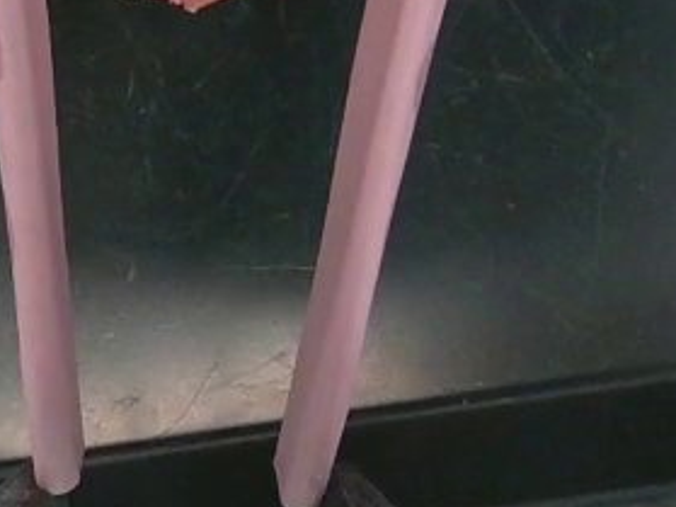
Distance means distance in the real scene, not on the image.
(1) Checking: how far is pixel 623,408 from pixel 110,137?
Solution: 105 mm
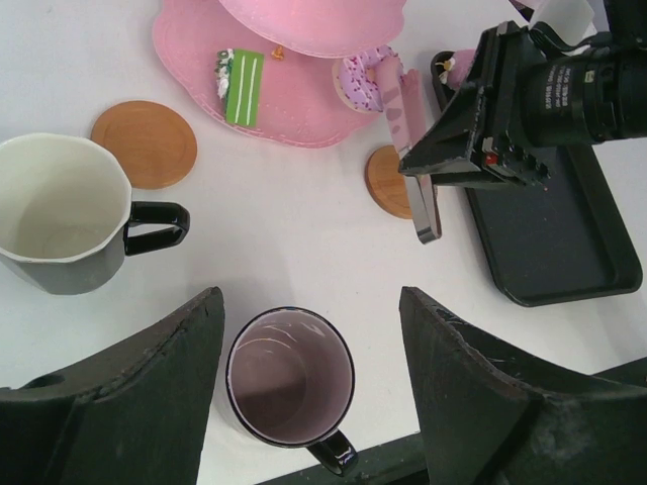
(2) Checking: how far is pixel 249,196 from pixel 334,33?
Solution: 163 mm
